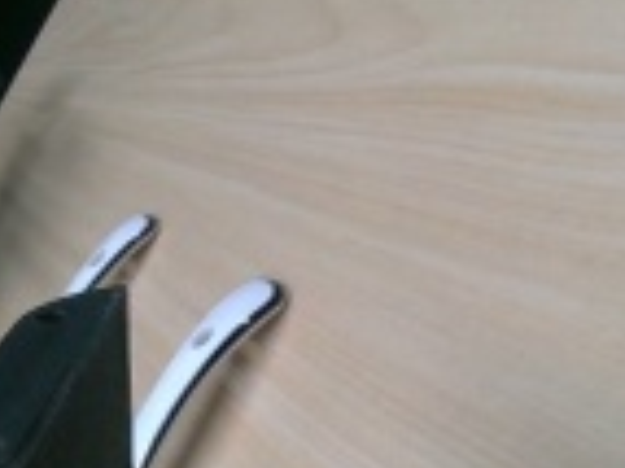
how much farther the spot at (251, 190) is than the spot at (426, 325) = 0.081 meters
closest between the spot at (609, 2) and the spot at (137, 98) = the spot at (609, 2)
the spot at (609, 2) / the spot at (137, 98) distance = 0.224 meters
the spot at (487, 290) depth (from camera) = 0.172 meters
